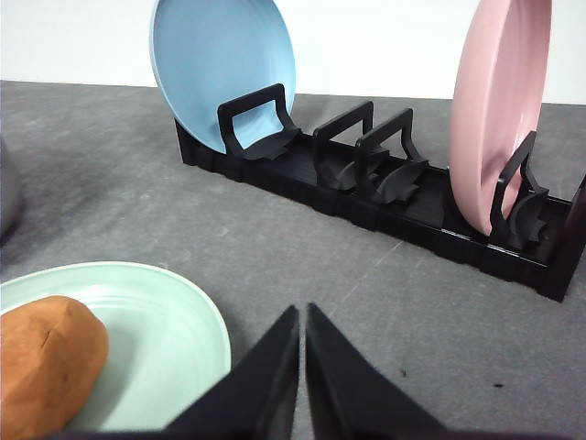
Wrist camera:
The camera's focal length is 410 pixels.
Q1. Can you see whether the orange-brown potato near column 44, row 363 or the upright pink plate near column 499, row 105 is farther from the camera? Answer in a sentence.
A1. Between the orange-brown potato near column 44, row 363 and the upright pink plate near column 499, row 105, the more distant from the lens is the upright pink plate.

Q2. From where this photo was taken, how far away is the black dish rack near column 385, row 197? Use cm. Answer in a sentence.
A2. The estimated depth of the black dish rack near column 385, row 197 from the camera is 37.5 cm.

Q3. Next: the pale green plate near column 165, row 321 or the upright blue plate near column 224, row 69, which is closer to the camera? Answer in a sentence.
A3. From the camera's viewpoint, the closer of the pale green plate near column 165, row 321 and the upright blue plate near column 224, row 69 is the pale green plate.

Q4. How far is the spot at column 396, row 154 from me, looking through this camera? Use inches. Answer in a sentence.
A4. The estimated depth of the spot at column 396, row 154 from the camera is 19.7 in.

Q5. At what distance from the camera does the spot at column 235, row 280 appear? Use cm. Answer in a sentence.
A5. The spot at column 235, row 280 sits 31.6 cm from the camera.

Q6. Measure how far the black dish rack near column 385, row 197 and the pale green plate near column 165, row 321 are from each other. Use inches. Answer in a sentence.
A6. Between the black dish rack near column 385, row 197 and the pale green plate near column 165, row 321, the distance is 8.4 in.

